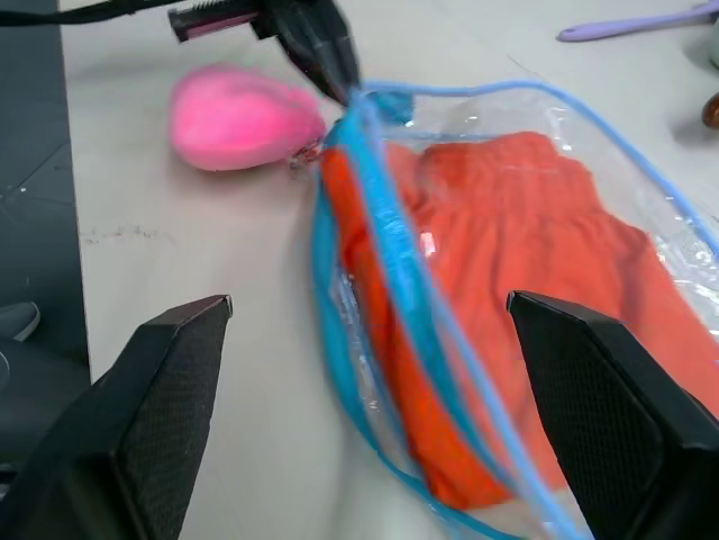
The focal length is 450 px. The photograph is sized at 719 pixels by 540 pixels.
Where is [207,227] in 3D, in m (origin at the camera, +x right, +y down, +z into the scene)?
(-0.088, -0.025, 0.268)

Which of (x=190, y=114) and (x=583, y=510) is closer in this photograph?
(x=583, y=510)

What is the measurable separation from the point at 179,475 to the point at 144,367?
0.019 metres

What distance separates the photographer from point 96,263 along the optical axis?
248 millimetres

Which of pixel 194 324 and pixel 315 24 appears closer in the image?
pixel 194 324

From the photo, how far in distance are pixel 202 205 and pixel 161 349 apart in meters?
0.226

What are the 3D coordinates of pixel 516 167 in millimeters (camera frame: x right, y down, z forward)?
(101, -64, 274)

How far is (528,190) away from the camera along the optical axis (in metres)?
0.265

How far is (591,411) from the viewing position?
0.070m

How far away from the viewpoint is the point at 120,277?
0.799 ft

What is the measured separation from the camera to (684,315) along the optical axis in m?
0.221

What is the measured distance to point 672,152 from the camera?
328mm

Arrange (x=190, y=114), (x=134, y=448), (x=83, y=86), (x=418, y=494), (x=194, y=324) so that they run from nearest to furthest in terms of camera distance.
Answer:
(x=134, y=448) → (x=194, y=324) → (x=418, y=494) → (x=190, y=114) → (x=83, y=86)

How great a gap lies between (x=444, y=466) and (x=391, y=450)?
0.101 ft

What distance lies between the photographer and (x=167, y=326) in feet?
0.247

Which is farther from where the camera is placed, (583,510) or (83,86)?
(83,86)

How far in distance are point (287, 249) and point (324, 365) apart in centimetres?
7.7

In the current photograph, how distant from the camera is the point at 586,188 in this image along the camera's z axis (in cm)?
27.2

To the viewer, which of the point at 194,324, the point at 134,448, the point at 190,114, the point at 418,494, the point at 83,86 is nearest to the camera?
the point at 134,448

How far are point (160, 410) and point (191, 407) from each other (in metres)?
0.013

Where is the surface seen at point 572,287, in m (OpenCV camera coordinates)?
(0.113, 0.009, 0.228)

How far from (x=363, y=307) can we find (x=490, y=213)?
10.1cm

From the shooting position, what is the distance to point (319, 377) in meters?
0.211
